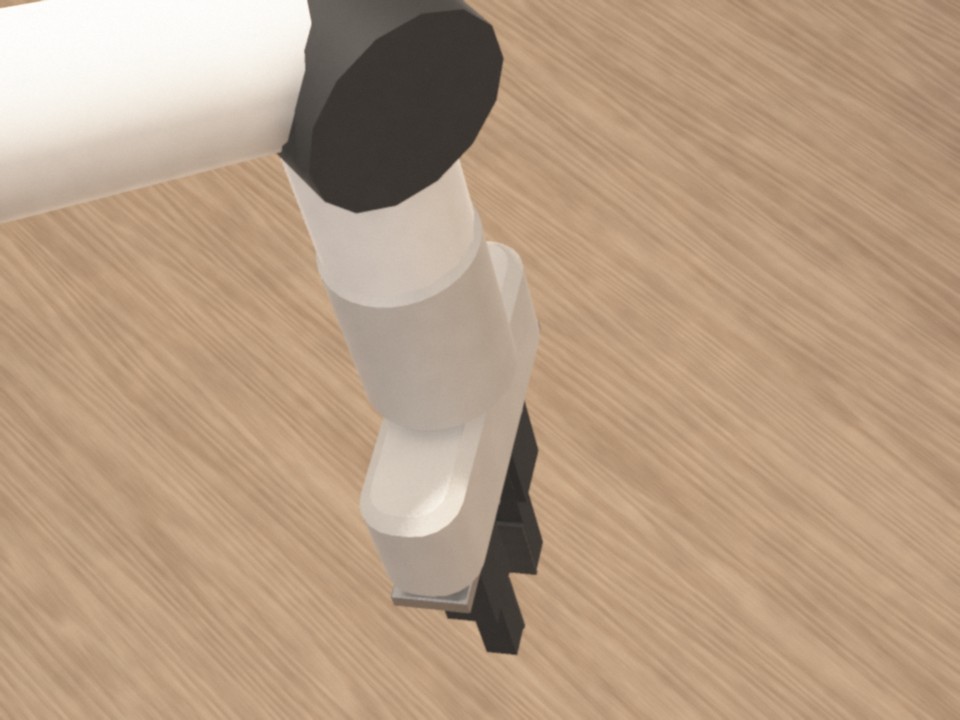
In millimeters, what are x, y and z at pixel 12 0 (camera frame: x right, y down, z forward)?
(-572, -440, 2382)

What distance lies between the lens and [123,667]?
1.814 metres

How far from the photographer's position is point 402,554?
0.554 metres

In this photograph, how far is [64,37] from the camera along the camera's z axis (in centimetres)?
40.2

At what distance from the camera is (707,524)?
188.4 centimetres

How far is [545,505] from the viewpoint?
190.5 centimetres

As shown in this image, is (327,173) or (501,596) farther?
(501,596)

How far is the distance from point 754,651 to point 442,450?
1.292 m

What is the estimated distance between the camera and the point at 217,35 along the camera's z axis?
42.4 centimetres

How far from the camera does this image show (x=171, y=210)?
2.161 metres

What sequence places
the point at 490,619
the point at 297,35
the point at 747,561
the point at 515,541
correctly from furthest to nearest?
the point at 747,561, the point at 515,541, the point at 490,619, the point at 297,35

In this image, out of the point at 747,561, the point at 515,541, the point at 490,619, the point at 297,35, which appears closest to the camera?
the point at 297,35

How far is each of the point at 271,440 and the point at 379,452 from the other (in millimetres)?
1417

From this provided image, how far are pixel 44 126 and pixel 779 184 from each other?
5.936 ft

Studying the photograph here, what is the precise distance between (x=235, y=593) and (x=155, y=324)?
1.146ft

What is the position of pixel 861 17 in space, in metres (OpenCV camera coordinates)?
(0.451, -0.405, 2.305)

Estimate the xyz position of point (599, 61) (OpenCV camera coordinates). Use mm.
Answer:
(140, -349, 2277)

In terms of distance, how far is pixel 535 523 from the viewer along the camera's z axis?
672 millimetres

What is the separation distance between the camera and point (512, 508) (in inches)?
25.57

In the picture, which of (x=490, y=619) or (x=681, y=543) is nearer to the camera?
(x=490, y=619)

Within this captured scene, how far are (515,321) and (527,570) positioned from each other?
120 millimetres

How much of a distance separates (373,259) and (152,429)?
59.53 inches
